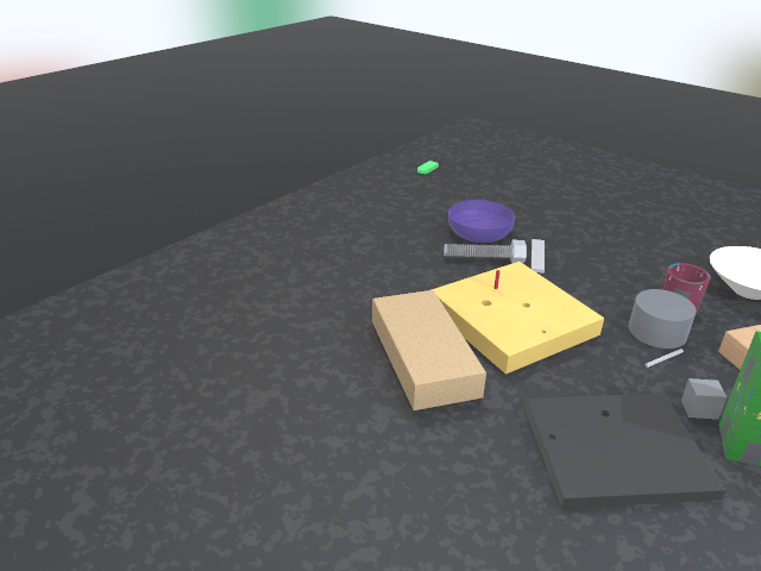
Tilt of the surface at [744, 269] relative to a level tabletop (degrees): 41
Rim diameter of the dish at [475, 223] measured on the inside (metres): 0.085
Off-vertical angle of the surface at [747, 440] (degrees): 0
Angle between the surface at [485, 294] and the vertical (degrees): 89
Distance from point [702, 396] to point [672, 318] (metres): 0.106
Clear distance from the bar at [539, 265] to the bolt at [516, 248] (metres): 0.008
